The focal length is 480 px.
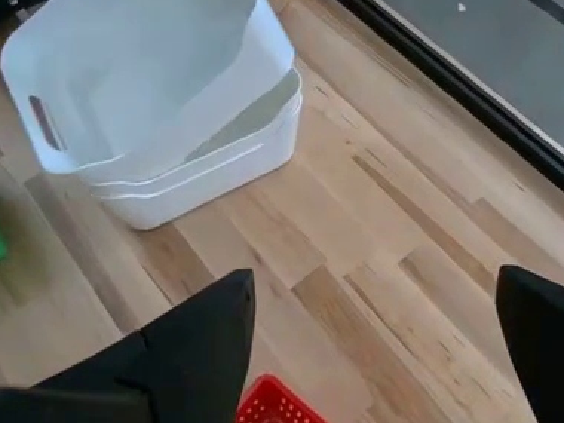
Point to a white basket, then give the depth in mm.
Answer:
(141, 46), 446 mm

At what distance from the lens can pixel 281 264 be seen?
44.3cm

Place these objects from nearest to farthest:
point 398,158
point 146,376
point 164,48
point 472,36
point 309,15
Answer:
point 146,376 < point 164,48 < point 398,158 < point 309,15 < point 472,36

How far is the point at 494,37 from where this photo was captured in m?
1.739

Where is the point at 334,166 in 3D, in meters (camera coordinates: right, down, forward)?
(0.055, -0.045, 0.485)

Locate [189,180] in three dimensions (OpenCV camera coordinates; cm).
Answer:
(-7.6, -2.6, 41.6)

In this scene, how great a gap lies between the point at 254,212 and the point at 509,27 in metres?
1.732

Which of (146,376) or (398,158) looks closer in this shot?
(146,376)

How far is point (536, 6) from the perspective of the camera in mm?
1799

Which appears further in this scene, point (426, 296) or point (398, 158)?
point (398, 158)

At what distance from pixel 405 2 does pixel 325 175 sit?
162.7 centimetres

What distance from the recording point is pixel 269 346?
41.2cm

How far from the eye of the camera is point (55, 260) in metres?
0.456

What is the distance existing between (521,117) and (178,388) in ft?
1.704

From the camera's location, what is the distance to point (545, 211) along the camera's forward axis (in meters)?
0.452

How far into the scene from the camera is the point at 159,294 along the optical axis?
0.437 metres

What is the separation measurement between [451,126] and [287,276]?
24.1cm

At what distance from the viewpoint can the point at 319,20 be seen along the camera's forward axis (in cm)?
57.7
